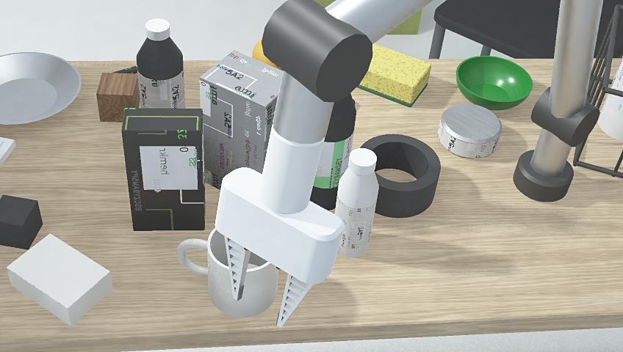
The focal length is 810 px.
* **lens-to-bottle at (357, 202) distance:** 90.5 centimeters
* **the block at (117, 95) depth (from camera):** 108.5 centimeters
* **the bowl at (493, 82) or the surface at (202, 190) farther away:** The bowl at (493, 82)
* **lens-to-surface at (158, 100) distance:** 106.1 centimeters
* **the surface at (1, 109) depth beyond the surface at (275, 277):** 22.7 centimeters
